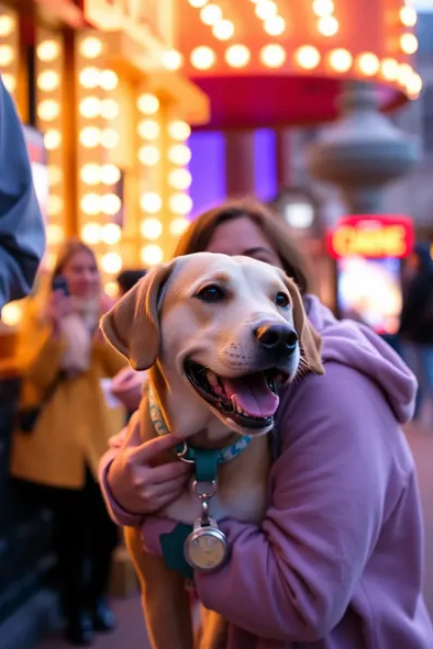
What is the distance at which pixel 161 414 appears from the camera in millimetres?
1690

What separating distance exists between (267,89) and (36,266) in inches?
275

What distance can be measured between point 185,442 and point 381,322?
8.53m

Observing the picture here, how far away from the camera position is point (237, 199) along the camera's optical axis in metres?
2.17

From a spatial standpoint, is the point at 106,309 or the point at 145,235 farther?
the point at 145,235

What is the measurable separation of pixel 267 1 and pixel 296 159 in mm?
22193

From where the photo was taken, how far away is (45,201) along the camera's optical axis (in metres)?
4.19

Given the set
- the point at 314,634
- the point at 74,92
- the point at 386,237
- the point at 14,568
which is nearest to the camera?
the point at 314,634

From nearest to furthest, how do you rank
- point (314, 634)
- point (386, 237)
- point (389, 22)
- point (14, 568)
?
point (314, 634), point (14, 568), point (389, 22), point (386, 237)

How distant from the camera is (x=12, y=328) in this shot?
3882 millimetres

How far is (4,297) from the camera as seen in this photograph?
151 centimetres

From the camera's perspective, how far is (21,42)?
449 centimetres

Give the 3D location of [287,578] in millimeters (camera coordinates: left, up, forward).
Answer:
(-129, -460, 1468)

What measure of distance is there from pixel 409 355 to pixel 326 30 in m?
3.96

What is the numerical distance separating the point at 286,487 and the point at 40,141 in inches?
118

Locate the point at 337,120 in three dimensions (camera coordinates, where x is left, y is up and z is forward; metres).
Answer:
(-1.41, 2.38, 9.45)

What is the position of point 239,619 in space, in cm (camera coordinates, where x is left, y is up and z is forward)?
(-4, -55, 151)

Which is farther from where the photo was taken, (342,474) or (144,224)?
(144,224)

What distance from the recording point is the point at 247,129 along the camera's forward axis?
969 centimetres

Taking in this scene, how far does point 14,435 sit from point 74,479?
1.13 ft

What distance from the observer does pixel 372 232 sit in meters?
9.80

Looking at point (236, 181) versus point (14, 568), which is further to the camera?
point (236, 181)

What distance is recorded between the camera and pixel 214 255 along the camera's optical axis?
166cm
